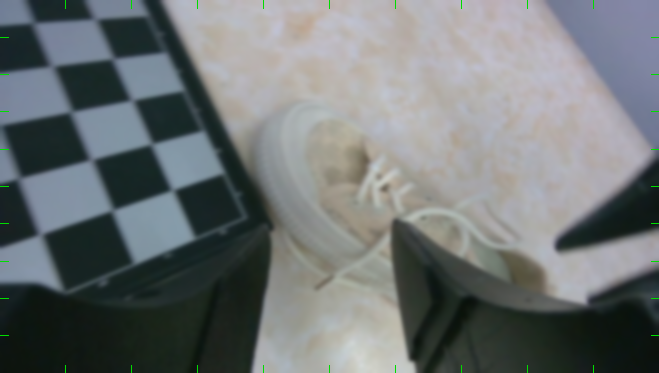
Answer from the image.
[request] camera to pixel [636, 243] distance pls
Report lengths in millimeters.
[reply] Around 446 millimetres.
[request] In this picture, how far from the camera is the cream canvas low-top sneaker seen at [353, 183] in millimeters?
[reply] Around 254 millimetres.
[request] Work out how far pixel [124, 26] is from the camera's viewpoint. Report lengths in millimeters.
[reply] Around 248 millimetres.
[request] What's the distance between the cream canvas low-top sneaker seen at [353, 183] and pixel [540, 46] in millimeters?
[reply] Around 497 millimetres.
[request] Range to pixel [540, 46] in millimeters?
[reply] Around 550 millimetres.
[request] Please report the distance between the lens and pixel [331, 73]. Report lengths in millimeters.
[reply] Around 342 millimetres.
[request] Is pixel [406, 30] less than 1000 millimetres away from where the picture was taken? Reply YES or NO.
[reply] YES.
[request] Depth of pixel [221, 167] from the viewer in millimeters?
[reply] Around 237 millimetres.
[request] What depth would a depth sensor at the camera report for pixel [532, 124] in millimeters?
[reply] Around 453 millimetres.
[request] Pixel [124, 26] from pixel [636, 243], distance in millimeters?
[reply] Around 628 millimetres.
